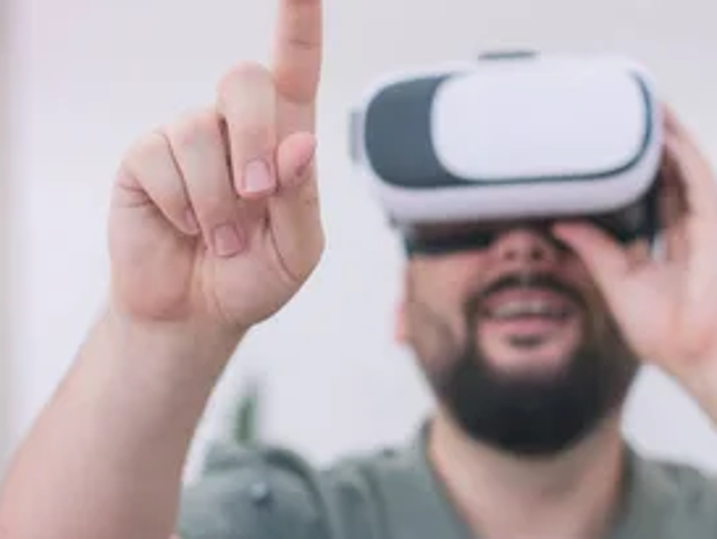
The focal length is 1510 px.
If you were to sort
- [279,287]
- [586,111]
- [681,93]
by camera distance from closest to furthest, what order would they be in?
[279,287], [586,111], [681,93]

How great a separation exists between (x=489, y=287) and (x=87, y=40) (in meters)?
0.69

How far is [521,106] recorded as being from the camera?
0.50 metres

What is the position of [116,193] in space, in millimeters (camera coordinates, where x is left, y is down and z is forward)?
(68, -22, 437)

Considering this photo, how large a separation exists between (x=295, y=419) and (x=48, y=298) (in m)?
0.21

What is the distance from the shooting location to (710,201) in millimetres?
555

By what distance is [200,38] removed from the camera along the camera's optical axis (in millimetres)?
1006

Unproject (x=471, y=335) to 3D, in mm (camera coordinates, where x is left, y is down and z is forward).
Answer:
(-41, 24, 546)

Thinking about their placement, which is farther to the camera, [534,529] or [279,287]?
[534,529]

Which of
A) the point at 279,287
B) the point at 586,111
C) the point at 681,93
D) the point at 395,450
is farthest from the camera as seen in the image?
the point at 681,93

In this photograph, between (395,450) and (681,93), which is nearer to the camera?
(395,450)

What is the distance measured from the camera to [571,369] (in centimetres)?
54

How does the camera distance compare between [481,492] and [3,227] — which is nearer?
[481,492]

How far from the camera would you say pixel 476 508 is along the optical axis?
0.59m

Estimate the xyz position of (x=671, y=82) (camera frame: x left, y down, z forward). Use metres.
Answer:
(-0.25, -0.15, 1.18)

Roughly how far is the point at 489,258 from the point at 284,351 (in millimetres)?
595

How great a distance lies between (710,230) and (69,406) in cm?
24

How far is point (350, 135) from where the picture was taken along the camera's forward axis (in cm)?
52

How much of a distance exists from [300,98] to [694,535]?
0.88 ft

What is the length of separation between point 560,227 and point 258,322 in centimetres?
14

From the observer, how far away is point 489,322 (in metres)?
0.54

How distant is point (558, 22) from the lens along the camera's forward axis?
1153 millimetres

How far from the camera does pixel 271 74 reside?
406 millimetres
